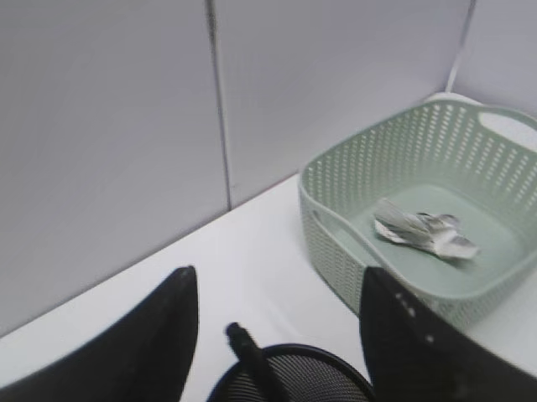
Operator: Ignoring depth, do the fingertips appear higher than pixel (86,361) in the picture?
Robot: Yes.
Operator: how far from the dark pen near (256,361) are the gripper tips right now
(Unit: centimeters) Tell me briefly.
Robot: About 9.5 centimeters straight-line.
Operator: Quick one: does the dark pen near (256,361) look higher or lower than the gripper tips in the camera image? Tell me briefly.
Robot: In the camera image, the dark pen near (256,361) appears lower than the gripper tips.
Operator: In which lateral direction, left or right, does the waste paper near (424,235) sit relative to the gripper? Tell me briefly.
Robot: The waste paper near (424,235)? right.
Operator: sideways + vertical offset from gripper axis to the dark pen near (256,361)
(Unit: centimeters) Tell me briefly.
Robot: It's 0.8 centimeters left and 7.7 centimeters down.
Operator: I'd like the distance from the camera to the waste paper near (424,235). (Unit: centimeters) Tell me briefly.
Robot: Roughly 36.4 centimeters.
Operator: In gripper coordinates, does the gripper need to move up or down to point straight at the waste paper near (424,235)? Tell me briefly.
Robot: Go down.
